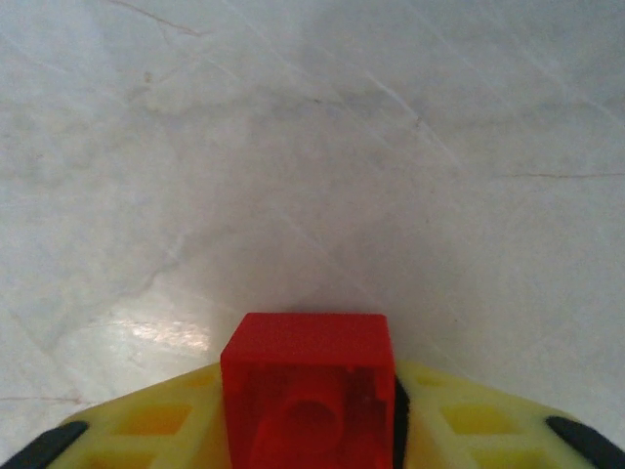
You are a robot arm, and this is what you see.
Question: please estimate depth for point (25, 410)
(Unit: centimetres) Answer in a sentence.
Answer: Point (25, 410) has a depth from the camera of 10.9 cm.

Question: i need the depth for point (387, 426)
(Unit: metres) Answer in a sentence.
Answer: Relative to the camera, point (387, 426) sits at a depth of 0.072 m.

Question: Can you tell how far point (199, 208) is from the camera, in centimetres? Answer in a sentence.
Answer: Along the camera's viewing axis, point (199, 208) is 8.8 cm out.

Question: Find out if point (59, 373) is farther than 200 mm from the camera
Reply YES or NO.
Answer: NO.

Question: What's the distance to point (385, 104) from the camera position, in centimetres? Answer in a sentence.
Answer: The distance between the lens and point (385, 104) is 7.8 cm.

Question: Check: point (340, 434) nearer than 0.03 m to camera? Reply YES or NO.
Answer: NO.

